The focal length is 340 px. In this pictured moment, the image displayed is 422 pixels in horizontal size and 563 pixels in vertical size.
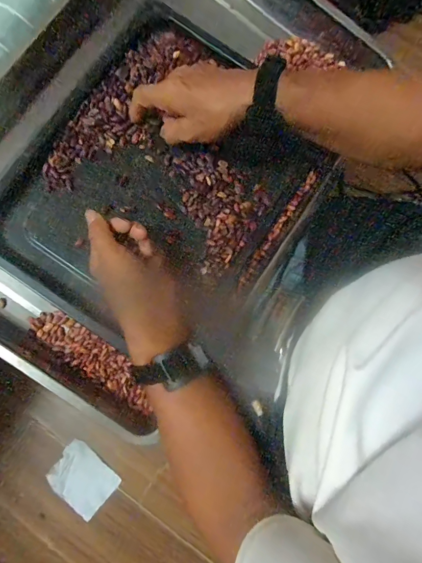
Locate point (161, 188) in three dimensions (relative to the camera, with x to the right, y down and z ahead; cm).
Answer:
(-6.7, -12.0, 42.7)

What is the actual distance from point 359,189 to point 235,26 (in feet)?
1.00

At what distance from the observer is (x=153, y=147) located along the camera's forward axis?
42.8cm

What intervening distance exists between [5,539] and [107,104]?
2.928 ft

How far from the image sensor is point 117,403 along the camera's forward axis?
38.6cm

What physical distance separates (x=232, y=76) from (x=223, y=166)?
0.11 metres

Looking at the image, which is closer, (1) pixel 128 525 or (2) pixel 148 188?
(2) pixel 148 188

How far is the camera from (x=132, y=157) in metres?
0.42

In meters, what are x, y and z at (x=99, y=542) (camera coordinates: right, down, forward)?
(-0.271, 0.616, 0.773)

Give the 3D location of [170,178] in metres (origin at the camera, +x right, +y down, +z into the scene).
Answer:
(-0.056, -0.132, 0.428)

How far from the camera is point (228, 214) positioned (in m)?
0.43

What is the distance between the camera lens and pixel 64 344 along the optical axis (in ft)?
1.27

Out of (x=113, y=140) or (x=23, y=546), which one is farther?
(x=23, y=546)

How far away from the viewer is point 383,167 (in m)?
0.38

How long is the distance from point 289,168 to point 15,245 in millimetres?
343

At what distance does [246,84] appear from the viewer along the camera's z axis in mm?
342

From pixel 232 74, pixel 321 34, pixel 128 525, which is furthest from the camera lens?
pixel 128 525

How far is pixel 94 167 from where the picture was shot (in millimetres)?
415

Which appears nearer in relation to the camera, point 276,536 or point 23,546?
point 276,536

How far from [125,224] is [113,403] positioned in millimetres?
206

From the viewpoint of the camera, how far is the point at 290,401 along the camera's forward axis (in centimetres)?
32.2

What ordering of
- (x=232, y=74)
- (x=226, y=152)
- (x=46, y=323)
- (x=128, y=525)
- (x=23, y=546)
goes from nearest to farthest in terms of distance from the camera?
1. (x=232, y=74)
2. (x=46, y=323)
3. (x=226, y=152)
4. (x=23, y=546)
5. (x=128, y=525)

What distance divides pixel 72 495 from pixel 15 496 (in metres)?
0.15
